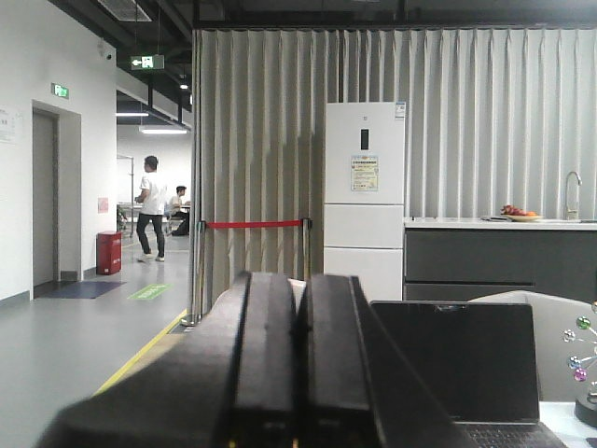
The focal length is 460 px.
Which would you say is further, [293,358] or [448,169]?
[448,169]

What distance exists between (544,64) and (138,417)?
15.474ft

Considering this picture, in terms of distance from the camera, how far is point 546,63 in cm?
405.9

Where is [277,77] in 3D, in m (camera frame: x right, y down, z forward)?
(-0.201, -1.162, 4.250)

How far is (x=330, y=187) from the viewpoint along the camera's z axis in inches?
136.95

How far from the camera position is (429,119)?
4.182 m

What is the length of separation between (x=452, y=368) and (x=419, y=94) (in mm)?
3674

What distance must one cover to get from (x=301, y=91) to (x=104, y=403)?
169.73 inches

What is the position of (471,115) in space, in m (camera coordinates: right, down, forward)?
(1.552, -0.793, 4.145)

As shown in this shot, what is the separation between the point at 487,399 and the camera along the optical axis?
2.721 ft

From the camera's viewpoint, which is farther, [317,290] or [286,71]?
[286,71]

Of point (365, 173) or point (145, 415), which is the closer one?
point (145, 415)

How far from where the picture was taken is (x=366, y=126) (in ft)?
11.269

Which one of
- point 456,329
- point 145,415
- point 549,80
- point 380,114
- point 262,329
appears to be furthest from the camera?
point 549,80

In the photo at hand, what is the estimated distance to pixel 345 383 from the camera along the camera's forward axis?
2.97 inches

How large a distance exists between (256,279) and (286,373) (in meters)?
0.032

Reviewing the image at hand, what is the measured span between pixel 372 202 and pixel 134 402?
3.432 meters

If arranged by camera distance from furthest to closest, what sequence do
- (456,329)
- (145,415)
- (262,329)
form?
1. (456,329)
2. (262,329)
3. (145,415)

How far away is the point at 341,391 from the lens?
7.4 centimetres

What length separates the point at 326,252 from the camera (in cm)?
349.8

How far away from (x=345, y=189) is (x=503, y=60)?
1.971 m

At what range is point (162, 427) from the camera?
6.6 centimetres

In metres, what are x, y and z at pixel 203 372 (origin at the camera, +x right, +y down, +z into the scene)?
(-0.016, 0.028, 0.076)
